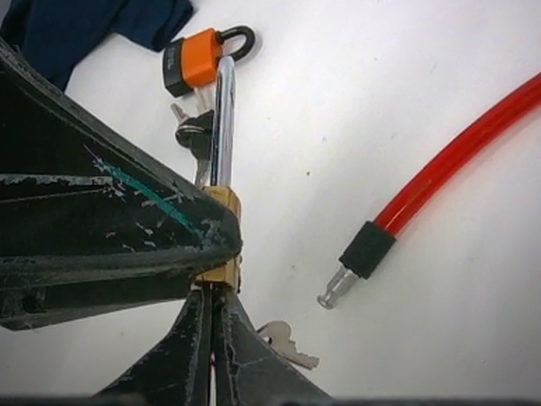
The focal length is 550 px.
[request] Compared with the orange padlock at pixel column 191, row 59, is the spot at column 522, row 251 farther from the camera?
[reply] no
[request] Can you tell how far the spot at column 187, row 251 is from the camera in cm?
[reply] 12.9 cm
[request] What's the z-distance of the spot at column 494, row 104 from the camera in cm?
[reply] 28.8 cm
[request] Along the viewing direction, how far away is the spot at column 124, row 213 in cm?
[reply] 13.0 cm
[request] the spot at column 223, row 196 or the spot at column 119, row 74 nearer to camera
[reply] the spot at column 223, row 196
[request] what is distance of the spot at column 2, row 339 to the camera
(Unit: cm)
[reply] 41.7 cm
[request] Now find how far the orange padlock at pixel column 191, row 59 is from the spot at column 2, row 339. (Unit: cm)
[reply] 26.7 cm
